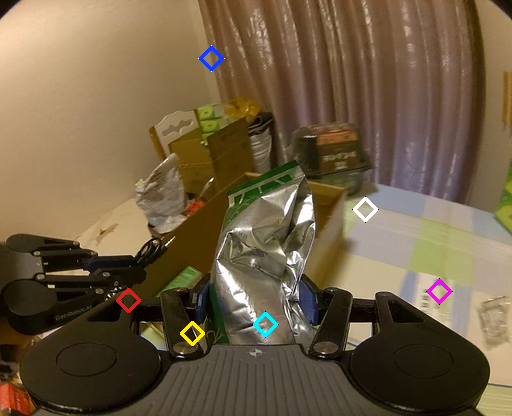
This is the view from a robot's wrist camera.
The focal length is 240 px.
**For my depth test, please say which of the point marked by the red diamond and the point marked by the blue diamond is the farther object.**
Probably the point marked by the blue diamond.

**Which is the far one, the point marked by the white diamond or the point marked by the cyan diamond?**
Looks like the point marked by the white diamond.

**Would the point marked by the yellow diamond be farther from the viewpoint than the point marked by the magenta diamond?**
no

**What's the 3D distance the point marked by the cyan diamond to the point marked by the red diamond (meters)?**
Looks like 0.060 metres.

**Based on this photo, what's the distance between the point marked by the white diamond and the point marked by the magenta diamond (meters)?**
Straight line: 0.278 metres.

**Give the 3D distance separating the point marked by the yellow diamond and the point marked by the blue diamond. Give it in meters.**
About 1.981 metres.

